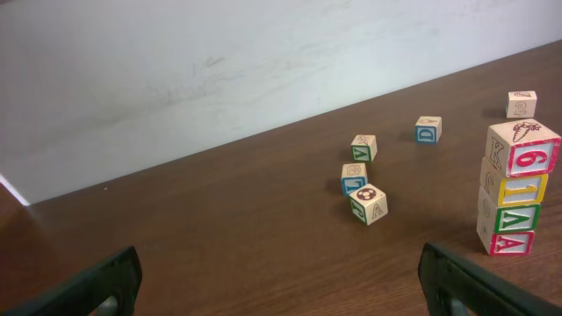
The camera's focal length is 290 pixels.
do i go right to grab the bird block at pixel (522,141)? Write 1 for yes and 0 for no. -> 1
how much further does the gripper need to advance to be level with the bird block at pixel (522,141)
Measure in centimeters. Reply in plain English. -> Around 10.9 cm to go.
